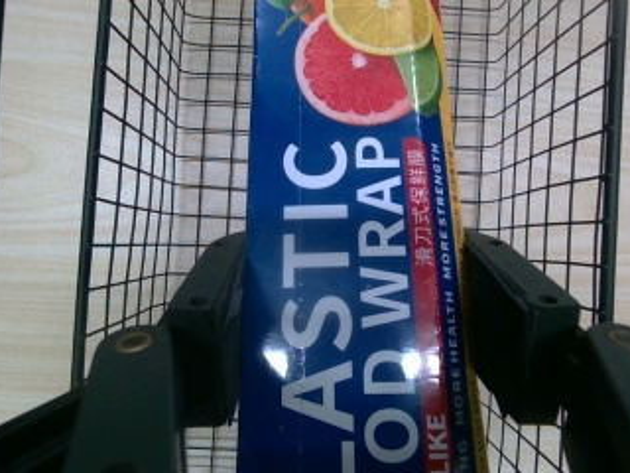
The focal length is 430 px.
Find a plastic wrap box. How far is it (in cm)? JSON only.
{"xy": [353, 259], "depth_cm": 8.7}
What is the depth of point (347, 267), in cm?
8.6
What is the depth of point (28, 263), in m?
0.196
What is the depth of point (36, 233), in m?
0.196
